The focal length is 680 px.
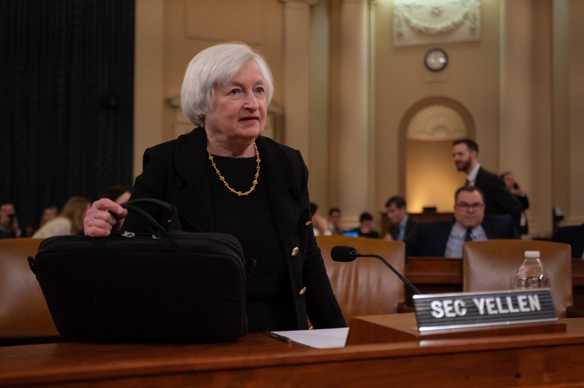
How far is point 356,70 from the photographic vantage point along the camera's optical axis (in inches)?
465

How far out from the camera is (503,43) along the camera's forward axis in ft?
37.1

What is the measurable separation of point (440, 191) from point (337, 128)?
2.20 m

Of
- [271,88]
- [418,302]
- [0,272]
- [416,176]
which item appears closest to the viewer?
[418,302]

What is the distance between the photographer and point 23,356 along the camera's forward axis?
116 centimetres

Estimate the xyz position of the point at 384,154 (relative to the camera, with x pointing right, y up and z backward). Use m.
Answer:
(1.65, 0.71, -12.18)

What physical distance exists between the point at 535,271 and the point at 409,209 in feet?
31.0

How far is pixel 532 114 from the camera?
1151 cm

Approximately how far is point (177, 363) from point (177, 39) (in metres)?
10.6

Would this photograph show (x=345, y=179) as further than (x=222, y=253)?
Yes

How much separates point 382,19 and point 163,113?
4.29 meters

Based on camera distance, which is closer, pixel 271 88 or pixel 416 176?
pixel 271 88

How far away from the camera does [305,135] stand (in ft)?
38.5

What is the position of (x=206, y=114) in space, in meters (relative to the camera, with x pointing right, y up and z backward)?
(-0.23, 0.22, -1.86)

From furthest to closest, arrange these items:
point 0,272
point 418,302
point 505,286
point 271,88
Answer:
point 505,286, point 0,272, point 271,88, point 418,302

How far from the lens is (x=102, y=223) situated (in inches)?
53.5

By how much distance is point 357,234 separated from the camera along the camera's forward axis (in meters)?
9.12

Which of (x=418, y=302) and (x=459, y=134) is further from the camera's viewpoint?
(x=459, y=134)

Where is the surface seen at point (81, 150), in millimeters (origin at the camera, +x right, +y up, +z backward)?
(-3270, 674, -10656)

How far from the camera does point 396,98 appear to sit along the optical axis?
476 inches

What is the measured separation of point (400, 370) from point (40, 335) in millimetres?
1574

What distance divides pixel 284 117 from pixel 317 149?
0.93 m

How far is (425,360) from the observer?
1126 mm
